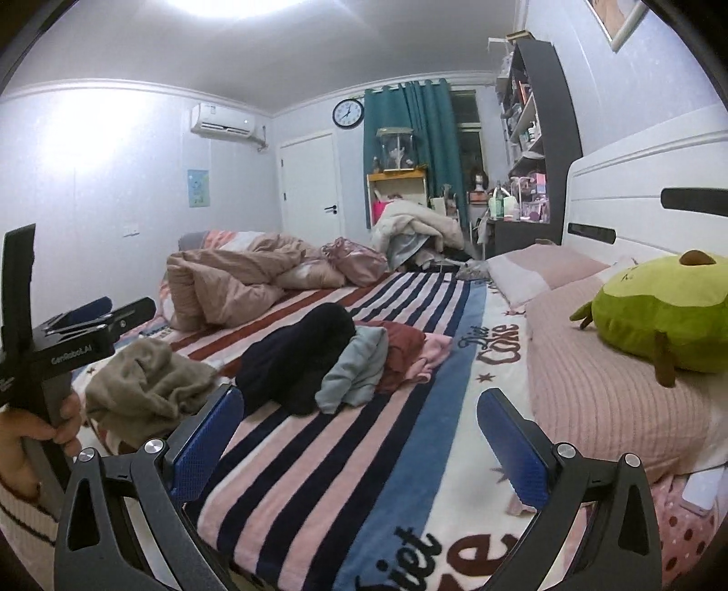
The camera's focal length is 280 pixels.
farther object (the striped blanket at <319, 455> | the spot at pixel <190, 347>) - The spot at pixel <190, 347>.
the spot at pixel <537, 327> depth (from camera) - 22 inches.
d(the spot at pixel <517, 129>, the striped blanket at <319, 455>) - 98 inches.
